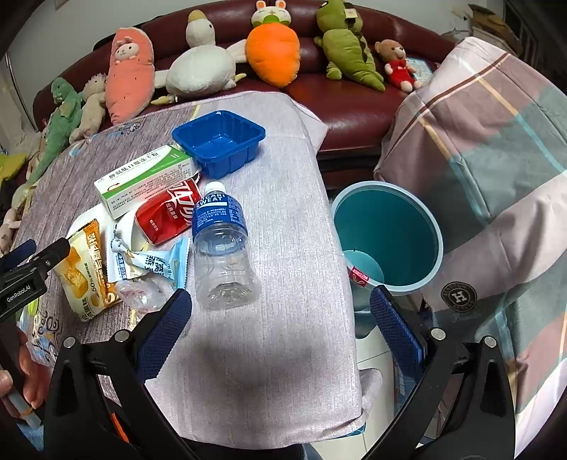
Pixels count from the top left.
### What's the camera's distance to the spot at (x=443, y=285)?
(A) 326 millimetres (B) 182 millimetres
A

### Depth to the spot at (x=440, y=372), please.
(A) 4 millimetres (B) 41 millimetres (C) 9 millimetres (D) 20 millimetres
B

### In this image, is the spot at (x=106, y=235) over 490 millimetres away from the camera?
(A) Yes (B) No
B

